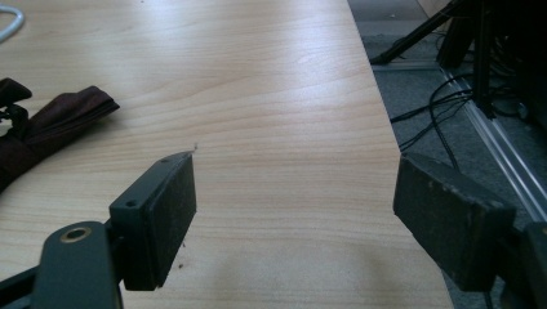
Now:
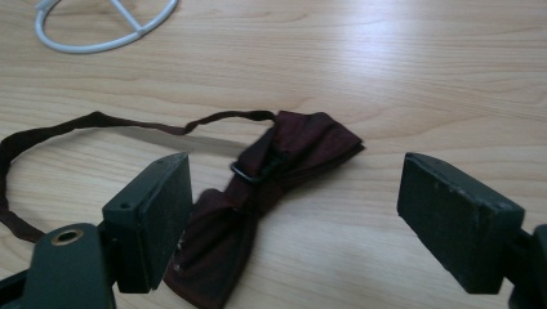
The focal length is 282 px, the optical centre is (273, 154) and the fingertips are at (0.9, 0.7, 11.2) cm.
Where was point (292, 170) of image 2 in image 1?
[42, 129]
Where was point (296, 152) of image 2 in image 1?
[52, 116]
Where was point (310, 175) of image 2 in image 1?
[59, 133]
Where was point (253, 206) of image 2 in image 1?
out of view
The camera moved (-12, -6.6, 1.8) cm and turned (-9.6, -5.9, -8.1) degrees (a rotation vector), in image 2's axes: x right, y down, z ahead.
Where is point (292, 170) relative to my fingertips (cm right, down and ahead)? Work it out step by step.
In image 1: (42, 129)
Lens distortion: small
With the camera's turn undone = (42, 129) rotated by (9.6, 5.9, 8.1) degrees = (88, 54)
Parallax in x = 88 − 292 = -204 px
Pixels from centre = 88 − 273 = -185 px
Depth = (focal length × move right − pixels from centre × move ahead) / parallax = (282 × (-12) − (-185) × 1.8) / (-204) = (-3384 − (-333)) / (-204) = -3051 / (-204) = 15.0 cm
Right of the camera = (x − centre x) × depth / focal length = (292 − 273) × 15.0 / 282 = 1.0 cm
Down from the camera = (y − centre y) × depth / focal length = (170 − 154) × 15.0 / 282 = 0.9 cm
Offset = (right, down, depth) − fingertips = (1.0, 0.9, 15.0) − (0.9, 0.7, 11.2) = (0.1, 0.2, 3.8) cm
If I closed now, would that point be between the fingertips? no
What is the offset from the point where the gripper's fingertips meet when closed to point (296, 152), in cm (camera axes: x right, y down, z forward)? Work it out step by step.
In image 1: (52, 116)
Lens distortion: small
With the camera's turn undone = (52, 116) rotated by (9.6, 5.9, 8.1) degrees = (97, 42)
Parallax in x = 97 − 296 = -199 px
Pixels from centre = 97 − 273 = -176 px
Depth = (focal length × move right − pixels from centre × move ahead) / parallax = (282 × (-12) − (-176) × 1.8) / (-199) = (-3384 − (-316.8)) / (-199) = -3067.2 / (-199) = 15.4 cm
Right of the camera = (x − centre x) × depth / focal length = (296 − 273) × 15.4 / 282 = 1.3 cm
Down from the camera = (y − centre y) × depth / focal length = (152 − 154) × 15.4 / 282 = -0.1 cm
Offset = (right, down, depth) − fingertips = (1.3, -0.1, 15.4) − (0.9, 0.7, 11.2) = (0.4, -0.8, 4.2) cm
If I closed now, would that point be between the fingertips? no
